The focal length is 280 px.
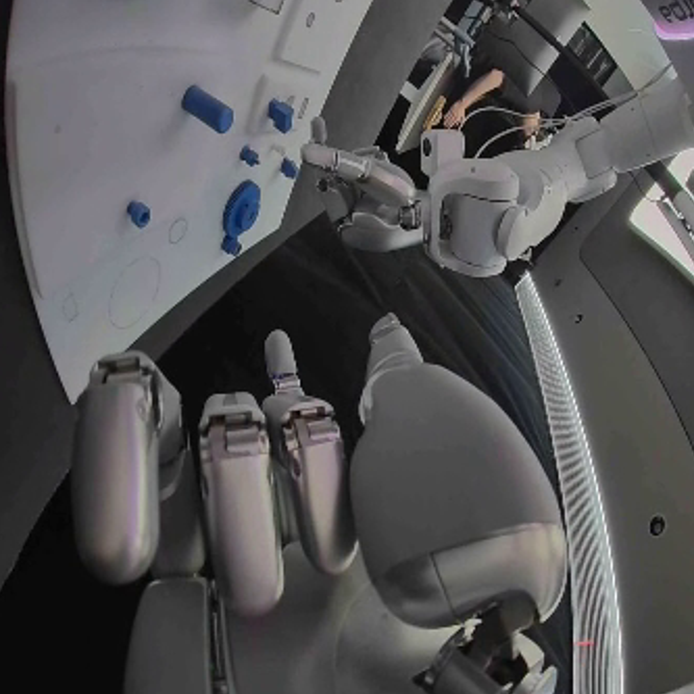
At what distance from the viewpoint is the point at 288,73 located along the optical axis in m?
0.234

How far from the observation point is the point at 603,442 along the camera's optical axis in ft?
3.827

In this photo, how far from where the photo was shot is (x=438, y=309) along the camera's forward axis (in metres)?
1.511

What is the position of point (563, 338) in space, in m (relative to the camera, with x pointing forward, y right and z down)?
(1.979, 1.858, -0.081)

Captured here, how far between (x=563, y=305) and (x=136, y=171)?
299.0 centimetres

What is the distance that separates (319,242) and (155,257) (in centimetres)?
97.7

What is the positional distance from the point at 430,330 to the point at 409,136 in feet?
3.616

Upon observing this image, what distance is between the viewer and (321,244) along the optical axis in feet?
3.765

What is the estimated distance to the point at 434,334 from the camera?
1328 mm

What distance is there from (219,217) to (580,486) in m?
1.822

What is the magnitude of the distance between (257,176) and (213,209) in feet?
0.242

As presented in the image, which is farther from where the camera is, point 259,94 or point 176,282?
point 176,282

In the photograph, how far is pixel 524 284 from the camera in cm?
301.3

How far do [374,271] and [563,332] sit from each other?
1919 mm

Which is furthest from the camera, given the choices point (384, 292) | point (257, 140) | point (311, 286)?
point (384, 292)

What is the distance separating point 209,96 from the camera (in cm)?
14.2

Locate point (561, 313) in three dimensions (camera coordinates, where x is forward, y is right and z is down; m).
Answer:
(2.162, 2.003, -0.277)

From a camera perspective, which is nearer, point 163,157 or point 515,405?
point 163,157

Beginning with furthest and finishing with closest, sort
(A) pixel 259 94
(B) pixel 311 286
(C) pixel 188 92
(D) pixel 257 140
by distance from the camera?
1. (B) pixel 311 286
2. (D) pixel 257 140
3. (A) pixel 259 94
4. (C) pixel 188 92

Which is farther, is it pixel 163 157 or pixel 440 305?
pixel 440 305

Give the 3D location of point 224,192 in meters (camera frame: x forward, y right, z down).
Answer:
(0.265, -0.129, -0.130)

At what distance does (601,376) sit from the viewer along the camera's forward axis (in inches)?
54.92

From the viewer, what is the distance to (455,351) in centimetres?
137.2
